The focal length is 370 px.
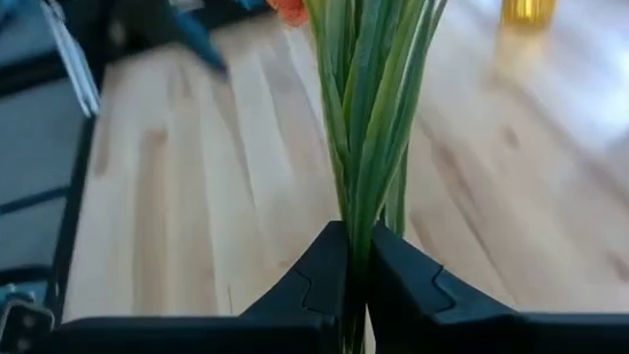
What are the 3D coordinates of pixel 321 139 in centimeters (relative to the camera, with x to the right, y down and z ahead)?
(0.8, -4.0, 40.3)

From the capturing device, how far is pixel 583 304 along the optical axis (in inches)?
10.13

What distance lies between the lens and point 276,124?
43.2 cm

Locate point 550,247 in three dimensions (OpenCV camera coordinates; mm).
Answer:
(186, 56, 286)

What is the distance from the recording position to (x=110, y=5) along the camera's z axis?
0.790 feet

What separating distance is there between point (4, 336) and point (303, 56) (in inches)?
16.37

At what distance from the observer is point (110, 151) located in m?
0.458

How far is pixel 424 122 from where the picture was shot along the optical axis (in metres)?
0.390

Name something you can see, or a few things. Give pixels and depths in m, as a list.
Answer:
- stems (370,101): 0.100 m

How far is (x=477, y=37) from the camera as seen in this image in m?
0.460

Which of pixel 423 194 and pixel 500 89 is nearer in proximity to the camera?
pixel 423 194

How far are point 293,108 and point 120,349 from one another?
1.378 feet

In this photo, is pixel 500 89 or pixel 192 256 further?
pixel 500 89

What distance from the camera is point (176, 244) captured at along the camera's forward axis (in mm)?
357

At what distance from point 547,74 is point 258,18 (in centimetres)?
41.6

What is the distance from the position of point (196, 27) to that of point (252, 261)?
19.3 cm

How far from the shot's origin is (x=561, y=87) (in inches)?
15.10

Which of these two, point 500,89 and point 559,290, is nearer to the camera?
point 559,290
